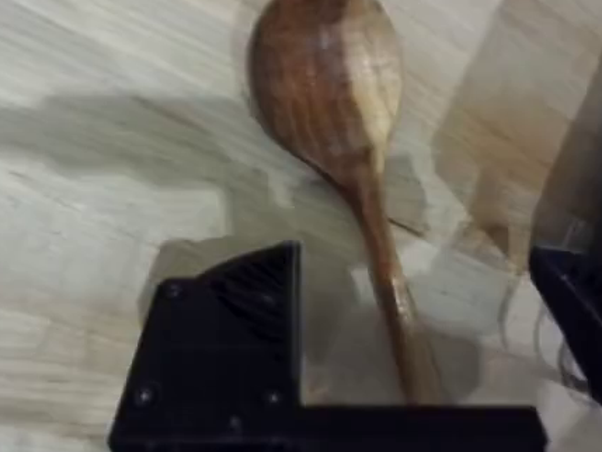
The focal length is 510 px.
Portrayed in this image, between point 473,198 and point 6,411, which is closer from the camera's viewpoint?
point 6,411

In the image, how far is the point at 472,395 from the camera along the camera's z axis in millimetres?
274

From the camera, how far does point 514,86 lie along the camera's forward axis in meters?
0.27

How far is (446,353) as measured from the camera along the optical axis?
26.6cm

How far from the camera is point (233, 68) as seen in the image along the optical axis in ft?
0.72

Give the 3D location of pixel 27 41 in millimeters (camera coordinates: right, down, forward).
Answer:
(-103, -69, 193)

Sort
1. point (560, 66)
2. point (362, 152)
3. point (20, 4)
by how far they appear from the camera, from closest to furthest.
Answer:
point (20, 4), point (362, 152), point (560, 66)

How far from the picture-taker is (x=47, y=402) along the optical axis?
0.20 m

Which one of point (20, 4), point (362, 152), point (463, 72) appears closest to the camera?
point (20, 4)

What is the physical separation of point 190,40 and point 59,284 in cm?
11.2

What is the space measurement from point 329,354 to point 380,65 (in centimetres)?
13.7

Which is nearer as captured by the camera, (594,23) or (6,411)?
(6,411)

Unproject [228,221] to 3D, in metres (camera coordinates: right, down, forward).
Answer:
(-0.032, -0.002, 0.223)

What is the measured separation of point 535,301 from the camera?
0.28m

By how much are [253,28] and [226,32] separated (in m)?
0.01

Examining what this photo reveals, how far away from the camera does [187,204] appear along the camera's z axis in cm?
21.6

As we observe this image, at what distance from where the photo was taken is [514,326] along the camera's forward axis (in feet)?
0.92

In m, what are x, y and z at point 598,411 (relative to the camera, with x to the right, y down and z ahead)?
(0.179, 0.112, 0.306)

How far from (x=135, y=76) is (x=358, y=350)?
15.9cm

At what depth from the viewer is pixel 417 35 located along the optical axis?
0.814 ft

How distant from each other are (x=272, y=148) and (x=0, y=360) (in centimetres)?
13.8

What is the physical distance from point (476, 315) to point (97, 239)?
7.53 inches

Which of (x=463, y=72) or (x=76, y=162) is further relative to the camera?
(x=463, y=72)
